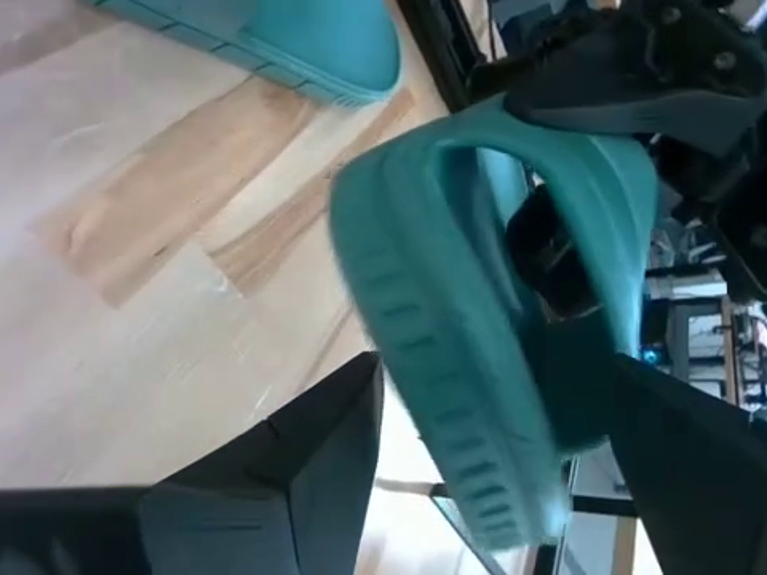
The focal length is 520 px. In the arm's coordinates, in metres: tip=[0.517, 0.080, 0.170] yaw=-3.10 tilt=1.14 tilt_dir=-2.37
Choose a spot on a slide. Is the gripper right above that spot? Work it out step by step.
Slide: at (475, 368)
Where the gripper would land: (92, 401)
Error right in the picture ≈ -0.012 m (measured parallel to the ground, though from here the point appears right of the landing spot)
Error up in the picture ≈ -0.001 m
Picture right, in the arm's axes = (cos(yaw), sin(yaw)) = (cos(-3.10), sin(-3.10)) = (-0.999, -0.042)
Picture up, in the arm's axes = (-sin(yaw), cos(yaw)) = (0.042, -0.999)
Move = error right · picture right + error up · picture up = -0.012 · (-0.999, -0.042) + (-0.001) · (0.042, -0.999) = (0.012, 0.002) m
New position = tip + move = (0.517, 0.080) + (0.012, 0.002) = (0.529, 0.082) m
Length of the move = √(0.012² + 0.002²) = 0.012 m
Lined up (within 0.02 m)? 0.012 < 0.02, so yes
